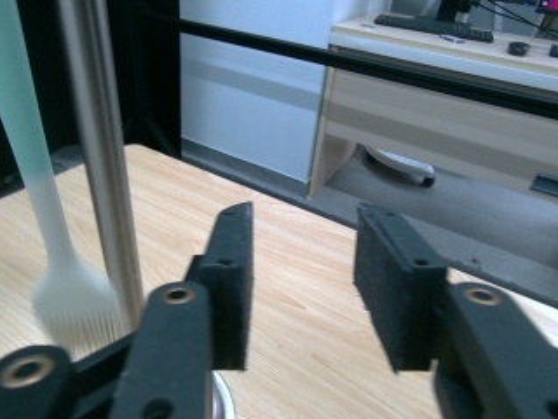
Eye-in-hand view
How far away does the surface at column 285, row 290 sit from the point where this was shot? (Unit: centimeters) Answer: Close to 47.7 centimeters.
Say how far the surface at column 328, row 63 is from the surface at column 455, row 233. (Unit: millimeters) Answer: Estimated: 946 millimeters.
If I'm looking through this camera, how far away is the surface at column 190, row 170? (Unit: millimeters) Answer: 701 millimeters, roughly.
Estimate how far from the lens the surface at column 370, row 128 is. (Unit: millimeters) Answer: About 1486 millimeters.
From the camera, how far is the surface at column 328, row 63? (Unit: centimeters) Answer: Somewhere near 116.1 centimeters.
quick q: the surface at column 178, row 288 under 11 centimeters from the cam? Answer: yes
